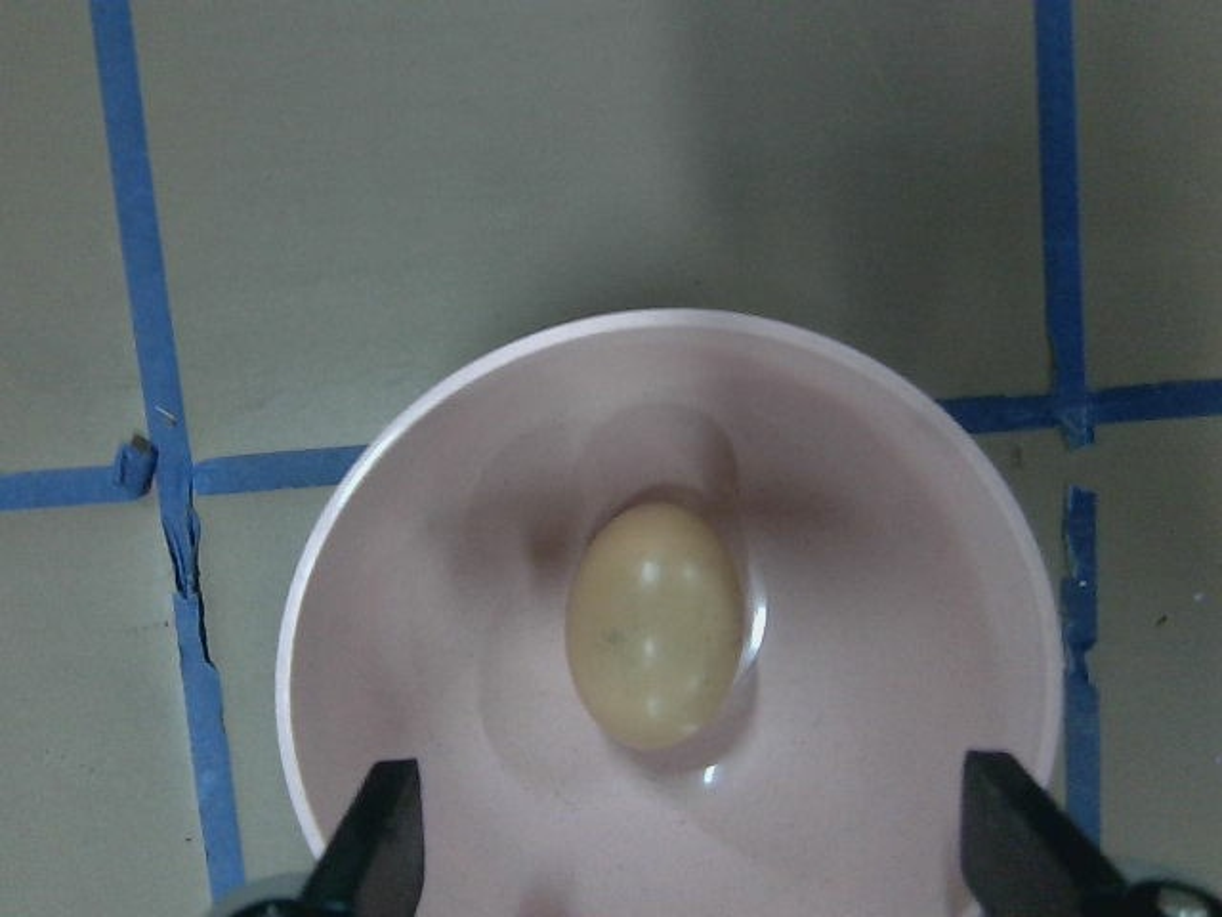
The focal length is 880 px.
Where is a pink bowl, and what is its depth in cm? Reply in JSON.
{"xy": [900, 572], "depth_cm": 20.8}
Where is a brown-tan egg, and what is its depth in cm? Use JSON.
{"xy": [653, 621], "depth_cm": 19.9}
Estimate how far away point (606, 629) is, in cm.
20.4
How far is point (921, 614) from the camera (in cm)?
20.4
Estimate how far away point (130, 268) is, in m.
0.22
